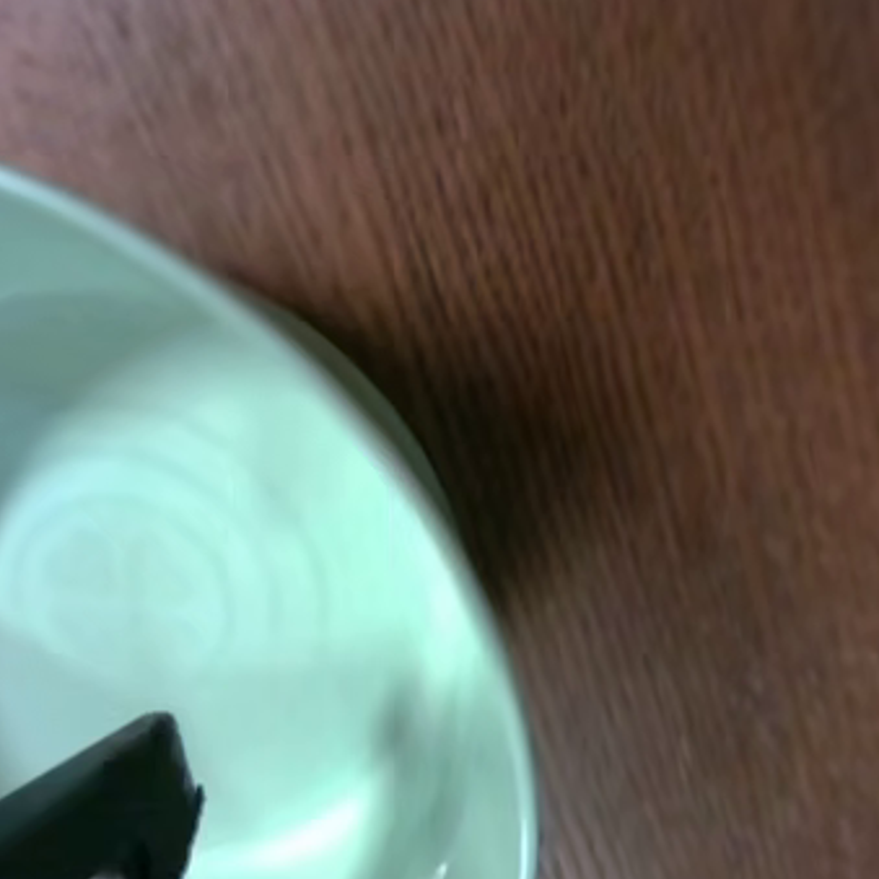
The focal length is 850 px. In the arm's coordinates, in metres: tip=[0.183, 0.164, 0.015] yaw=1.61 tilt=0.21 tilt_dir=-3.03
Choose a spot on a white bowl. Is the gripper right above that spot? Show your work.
White bowl: at (84, 517)
Going straight down, the gripper lands at: (559, 642)
Gap right in the picture ≈ -0.067 m
Gap up in the picture ≈ 0.019 m
Picture right, in the arm's axes = (cos(yaw), sin(yaw)) = (cos(1.61), sin(1.61)) = (-0.039, 0.999)
Picture up, in the arm's axes = (-sin(yaw), cos(yaw)) = (-0.999, -0.039)
Move = gap right × picture right + gap up × picture up = -0.067 × (-0.039, 0.999) + 0.019 × (-0.999, -0.039) = (-0.016, -0.068) m
New position = tip + move = (0.183, 0.164) + (-0.016, -0.068) = (0.167, 0.096) m
Length of the move = √((-0.016)² + (-0.068)²) = 0.070 m
Lined up (within 0.02 m)? 0.070 ≥ 0.02, so no
